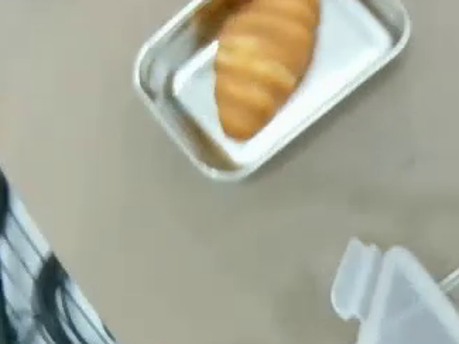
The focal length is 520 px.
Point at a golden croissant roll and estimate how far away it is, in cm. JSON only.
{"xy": [266, 44], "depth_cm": 34.9}
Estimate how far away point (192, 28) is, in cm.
36.3
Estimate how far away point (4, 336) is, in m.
0.587
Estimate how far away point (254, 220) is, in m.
0.406
